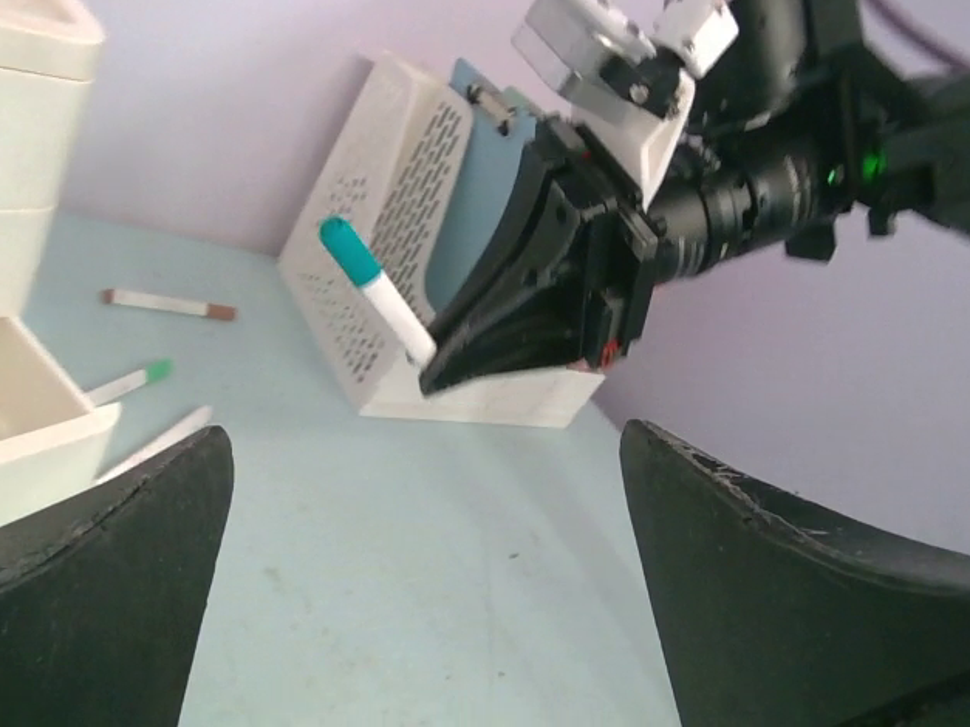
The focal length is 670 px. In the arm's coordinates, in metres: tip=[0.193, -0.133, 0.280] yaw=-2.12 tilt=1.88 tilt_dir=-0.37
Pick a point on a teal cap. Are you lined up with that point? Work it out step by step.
Teal cap: pixel (341, 240)
Where the gripper would land, going straight down: below the picture
Gap right in the picture: about -0.030 m
Gap up in the picture: about 0.122 m
Picture right, in the arm's axes = (cos(yaw), sin(yaw)) = (cos(-2.12), sin(-2.12)) = (-0.522, -0.853)
Picture up, in the arm's axes = (-sin(yaw), cos(yaw)) = (0.853, -0.522)
Move = gap right * picture right + gap up * picture up = -0.030 * (-0.522, -0.853) + 0.122 * (0.853, -0.522) = (0.120, -0.038) m
New position = tip + move = (0.193, -0.133) + (0.120, -0.038) = (0.313, -0.171) m
Length of the move = sqrt(0.120^2 + (-0.038)^2) = 0.126 m
Lined up (within 0.02 m)? 0.126 >= 0.02, so no
